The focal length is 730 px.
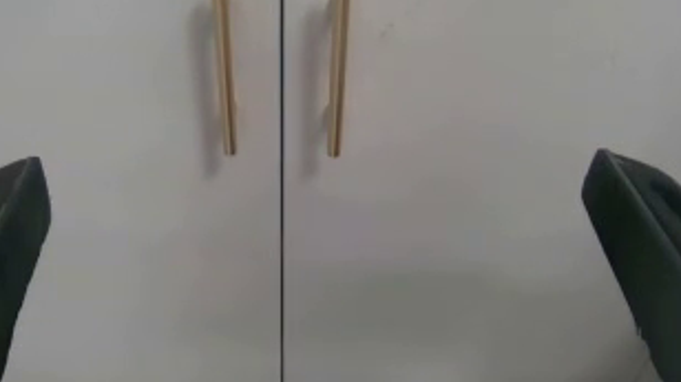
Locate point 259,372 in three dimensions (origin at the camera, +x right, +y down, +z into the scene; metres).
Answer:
(-0.096, 0.211, 0.827)

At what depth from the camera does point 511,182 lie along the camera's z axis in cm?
64.8

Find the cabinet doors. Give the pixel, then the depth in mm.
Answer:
(279, 135), 598 mm

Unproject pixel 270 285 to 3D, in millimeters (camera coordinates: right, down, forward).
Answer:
(-73, 97, 724)

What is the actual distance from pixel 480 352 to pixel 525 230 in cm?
19.5

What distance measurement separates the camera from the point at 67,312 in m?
0.730

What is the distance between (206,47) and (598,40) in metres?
0.292

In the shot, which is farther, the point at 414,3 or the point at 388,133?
the point at 388,133

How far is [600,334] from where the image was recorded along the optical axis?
810 millimetres

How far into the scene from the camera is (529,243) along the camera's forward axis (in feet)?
2.306

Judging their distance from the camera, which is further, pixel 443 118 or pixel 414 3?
pixel 443 118

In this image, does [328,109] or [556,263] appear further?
[556,263]

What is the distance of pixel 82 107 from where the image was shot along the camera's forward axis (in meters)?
0.564

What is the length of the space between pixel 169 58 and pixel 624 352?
0.607m

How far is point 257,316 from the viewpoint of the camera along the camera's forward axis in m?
0.756

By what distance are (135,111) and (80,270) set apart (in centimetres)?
20.9

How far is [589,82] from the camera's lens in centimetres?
58.5

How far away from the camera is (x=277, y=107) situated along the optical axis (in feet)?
1.897
